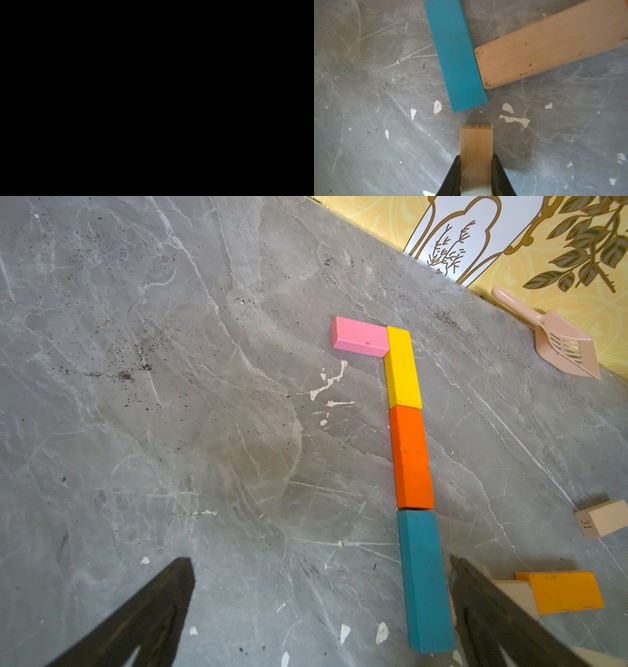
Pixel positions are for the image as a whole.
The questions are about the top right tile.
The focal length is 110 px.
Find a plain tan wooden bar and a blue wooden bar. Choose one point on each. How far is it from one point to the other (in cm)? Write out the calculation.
Plain tan wooden bar: at (476, 137), depth ≈ 8.2 cm
Blue wooden bar: at (457, 55), depth ≈ 8.4 cm
Gap across the image ≈ 5.9 cm
Depth gap = 8.4 - 8.2 = 0.2 cm
Total distance = √(gap across the image² + depth gap²) = √(5.9² + 0.2²) = 5.9 cm
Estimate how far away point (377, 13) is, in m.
0.120
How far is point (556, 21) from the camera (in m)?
0.068
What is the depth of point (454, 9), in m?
0.082
